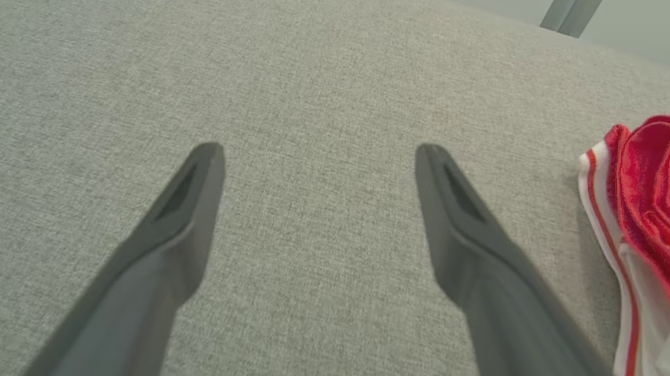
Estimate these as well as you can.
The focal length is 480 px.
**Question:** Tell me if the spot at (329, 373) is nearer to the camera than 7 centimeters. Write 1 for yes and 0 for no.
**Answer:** 0

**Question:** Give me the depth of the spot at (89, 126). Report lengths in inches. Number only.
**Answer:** 8.7

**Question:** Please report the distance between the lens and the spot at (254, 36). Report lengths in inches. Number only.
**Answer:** 11.8

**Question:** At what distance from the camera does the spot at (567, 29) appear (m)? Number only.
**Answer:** 0.757

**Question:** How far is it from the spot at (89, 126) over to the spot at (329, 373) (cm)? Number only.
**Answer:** 15.6

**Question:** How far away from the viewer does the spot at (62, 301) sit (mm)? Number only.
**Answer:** 170

